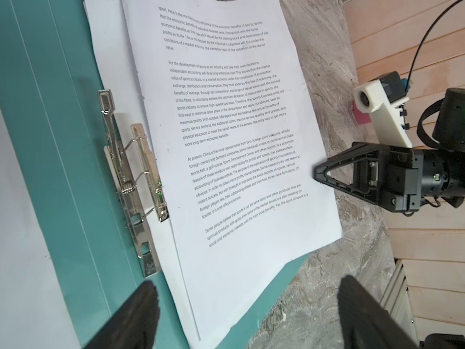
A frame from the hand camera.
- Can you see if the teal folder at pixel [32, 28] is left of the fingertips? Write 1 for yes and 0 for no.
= 1
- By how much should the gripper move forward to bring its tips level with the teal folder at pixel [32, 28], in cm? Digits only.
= 12.3
